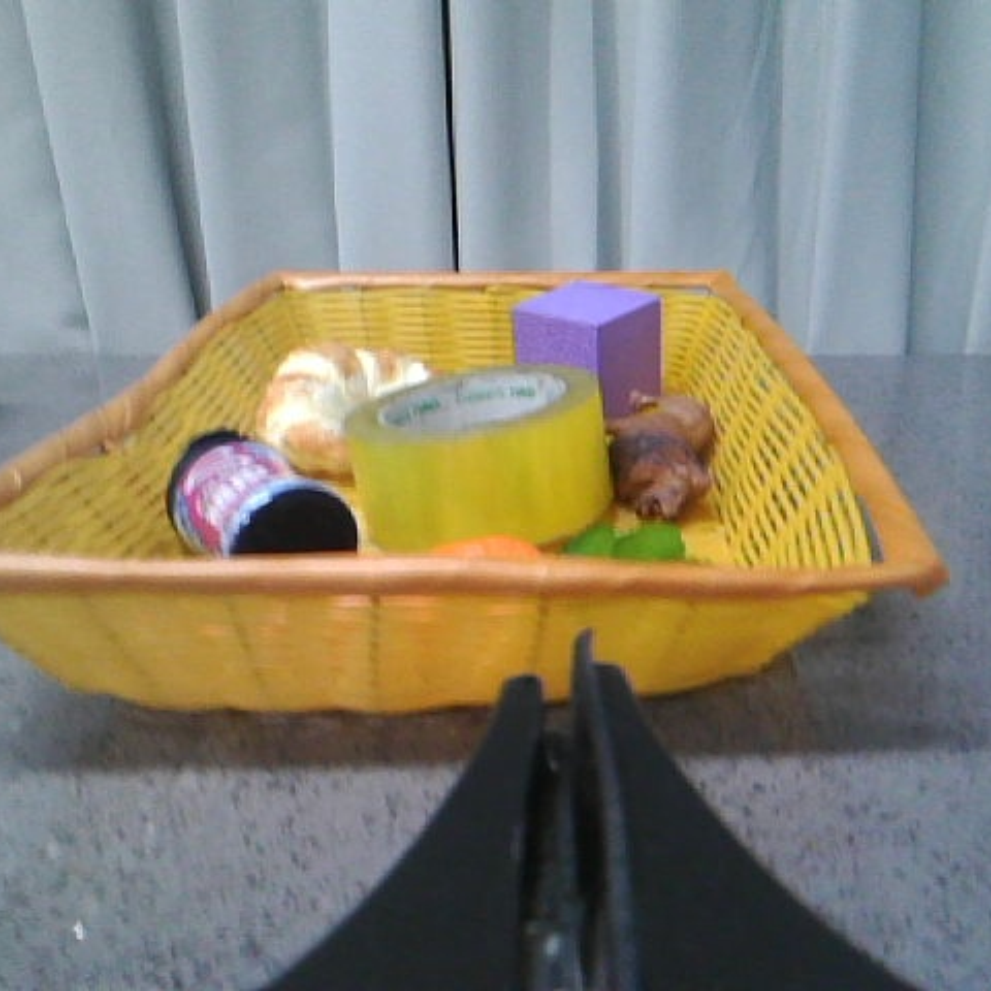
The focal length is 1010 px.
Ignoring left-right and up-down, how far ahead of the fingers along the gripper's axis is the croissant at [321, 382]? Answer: Roughly 38.1 centimetres.
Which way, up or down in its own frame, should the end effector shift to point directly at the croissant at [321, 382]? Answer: Down.
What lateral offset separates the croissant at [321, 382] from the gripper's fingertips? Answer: Left 11.6 centimetres.
